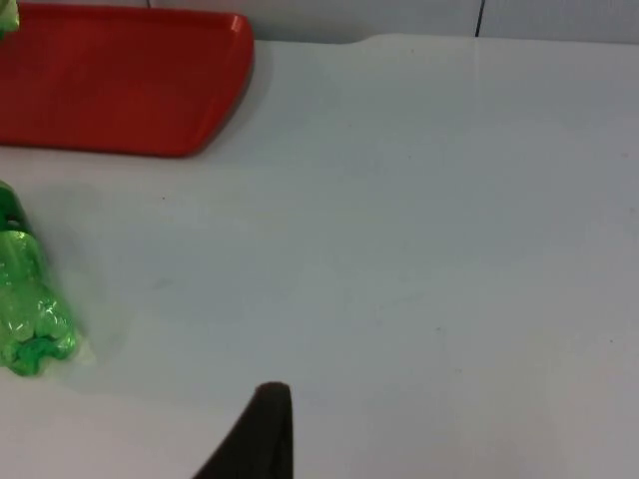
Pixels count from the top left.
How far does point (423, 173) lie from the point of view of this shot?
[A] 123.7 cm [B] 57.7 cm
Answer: B
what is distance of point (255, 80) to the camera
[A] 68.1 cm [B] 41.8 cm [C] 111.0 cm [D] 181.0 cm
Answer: A
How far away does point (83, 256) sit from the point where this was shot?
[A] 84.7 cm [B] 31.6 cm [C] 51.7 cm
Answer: C
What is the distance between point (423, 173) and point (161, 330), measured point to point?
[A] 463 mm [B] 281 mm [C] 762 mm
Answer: B
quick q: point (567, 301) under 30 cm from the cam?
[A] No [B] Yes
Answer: A
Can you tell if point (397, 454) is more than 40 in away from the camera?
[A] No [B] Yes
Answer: A
